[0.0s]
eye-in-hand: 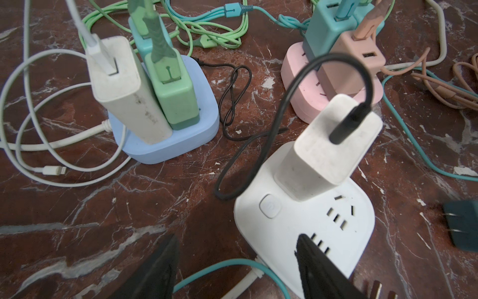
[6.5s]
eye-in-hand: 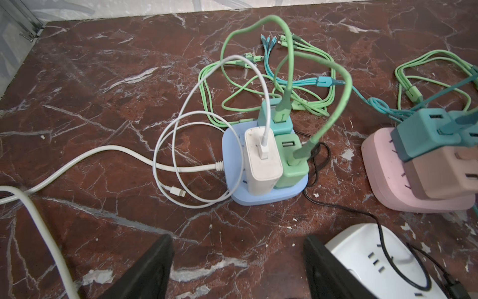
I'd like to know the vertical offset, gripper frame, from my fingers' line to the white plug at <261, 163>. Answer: 1.6 cm up
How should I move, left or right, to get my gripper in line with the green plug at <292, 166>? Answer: right
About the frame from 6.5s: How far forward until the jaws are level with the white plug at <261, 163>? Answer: approximately 5.7 cm
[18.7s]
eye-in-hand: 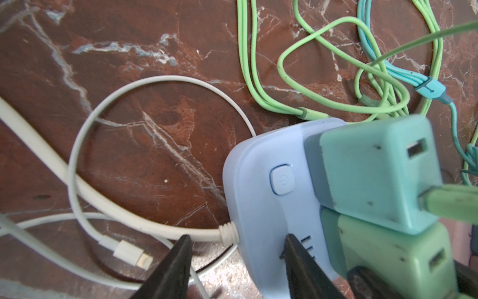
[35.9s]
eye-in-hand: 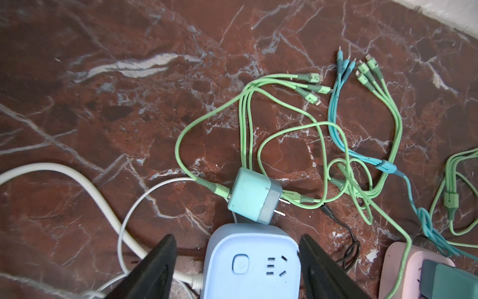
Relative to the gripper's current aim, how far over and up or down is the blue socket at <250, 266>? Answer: 1.3 cm right; 7.9 cm down
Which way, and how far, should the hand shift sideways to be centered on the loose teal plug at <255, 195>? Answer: 1.8 cm right
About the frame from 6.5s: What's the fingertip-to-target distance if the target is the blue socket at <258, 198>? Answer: approximately 9.3 cm
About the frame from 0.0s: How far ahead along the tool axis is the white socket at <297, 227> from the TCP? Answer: approximately 2.9 cm
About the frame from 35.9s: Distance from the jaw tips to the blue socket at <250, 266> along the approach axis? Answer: approximately 3.5 cm
